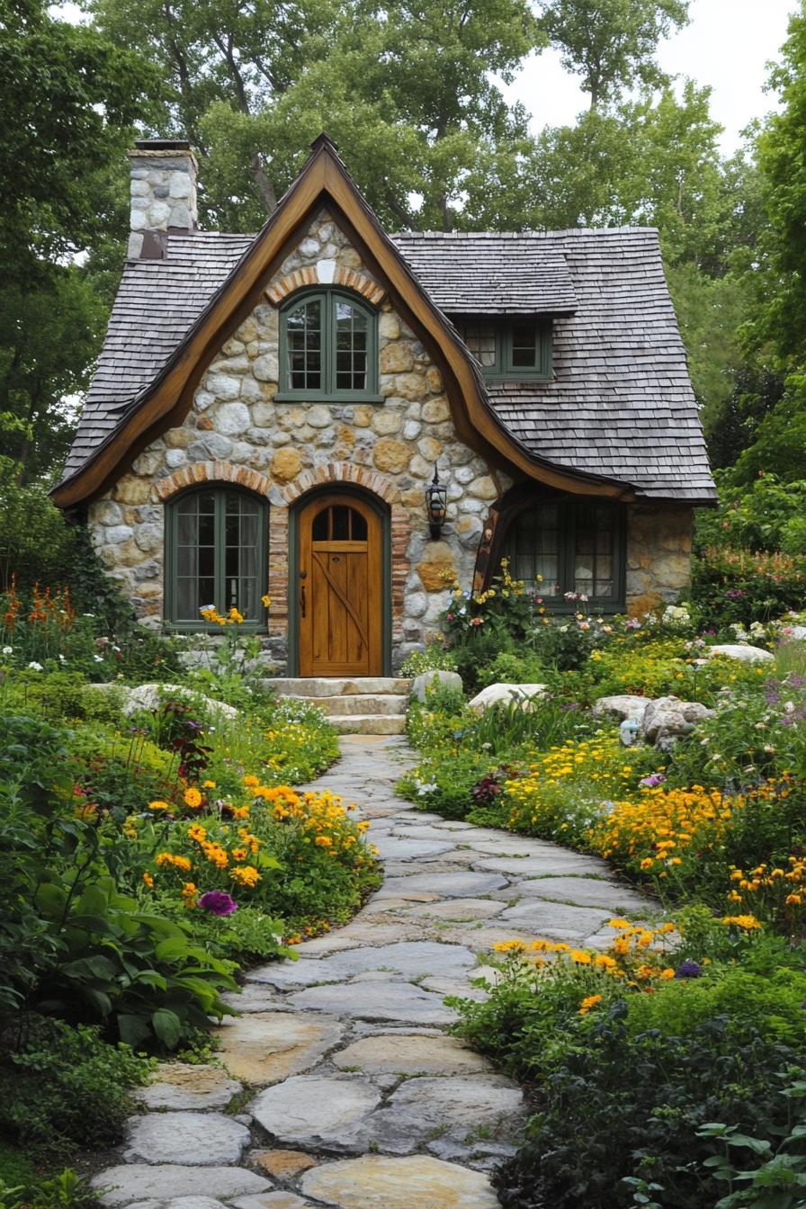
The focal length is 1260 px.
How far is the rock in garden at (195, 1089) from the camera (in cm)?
371.3
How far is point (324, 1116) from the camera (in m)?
3.562
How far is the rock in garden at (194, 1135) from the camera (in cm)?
335.2
